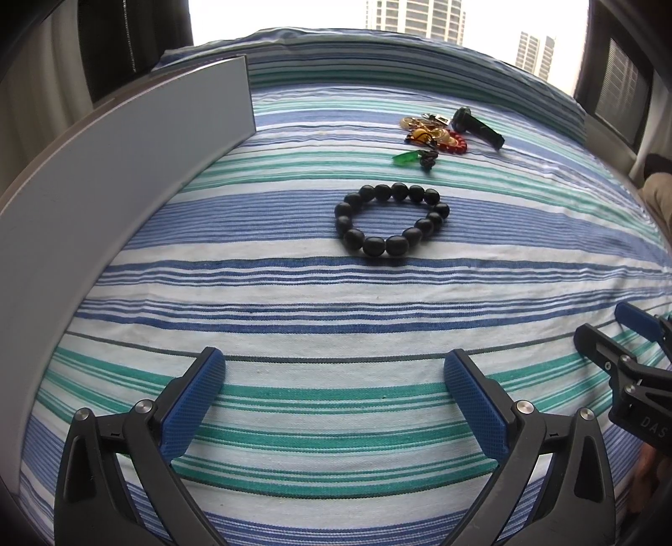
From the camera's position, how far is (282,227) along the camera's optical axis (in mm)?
154

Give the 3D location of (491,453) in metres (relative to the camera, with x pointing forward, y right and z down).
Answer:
(0.055, 0.049, 0.054)

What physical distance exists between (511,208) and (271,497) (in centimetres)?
24.7

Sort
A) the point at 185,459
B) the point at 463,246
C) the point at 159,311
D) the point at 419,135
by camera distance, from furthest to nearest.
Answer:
the point at 419,135 > the point at 463,246 > the point at 159,311 > the point at 185,459

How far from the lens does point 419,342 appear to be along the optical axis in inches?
4.37

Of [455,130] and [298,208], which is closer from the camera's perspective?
[298,208]

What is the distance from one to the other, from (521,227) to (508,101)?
19.95 inches

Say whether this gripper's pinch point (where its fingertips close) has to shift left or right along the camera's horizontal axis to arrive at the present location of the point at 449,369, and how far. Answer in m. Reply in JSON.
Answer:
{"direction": "right", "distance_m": 0.049}

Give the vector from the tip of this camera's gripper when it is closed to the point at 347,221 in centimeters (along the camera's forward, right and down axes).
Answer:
(1.7, 0.8, -6.7)

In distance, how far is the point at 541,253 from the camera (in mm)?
144

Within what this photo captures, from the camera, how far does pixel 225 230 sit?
15.3cm

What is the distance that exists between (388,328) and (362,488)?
7.2 cm

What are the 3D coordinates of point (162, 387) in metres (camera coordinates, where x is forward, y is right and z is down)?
(0.094, -0.080, 0.051)

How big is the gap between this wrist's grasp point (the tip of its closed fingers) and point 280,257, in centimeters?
5.5

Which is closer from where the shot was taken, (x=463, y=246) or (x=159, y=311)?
(x=159, y=311)

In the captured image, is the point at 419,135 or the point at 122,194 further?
the point at 419,135

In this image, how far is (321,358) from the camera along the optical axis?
10.7 cm

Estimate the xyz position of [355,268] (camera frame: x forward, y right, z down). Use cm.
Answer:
(13.5, 1.1, -0.5)

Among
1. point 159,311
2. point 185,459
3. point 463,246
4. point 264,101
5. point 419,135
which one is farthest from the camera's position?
point 264,101

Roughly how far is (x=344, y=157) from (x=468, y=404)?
203 millimetres

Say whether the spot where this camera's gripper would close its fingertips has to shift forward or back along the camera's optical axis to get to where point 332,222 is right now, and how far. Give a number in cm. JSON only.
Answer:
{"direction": "forward", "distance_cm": 2.6}

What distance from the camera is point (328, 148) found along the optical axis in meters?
0.217

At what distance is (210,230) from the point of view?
0.153m

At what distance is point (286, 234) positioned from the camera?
0.150 metres

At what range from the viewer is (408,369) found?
0.104 metres

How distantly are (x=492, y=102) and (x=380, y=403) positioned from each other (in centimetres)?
63.9

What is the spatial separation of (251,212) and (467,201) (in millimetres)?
159
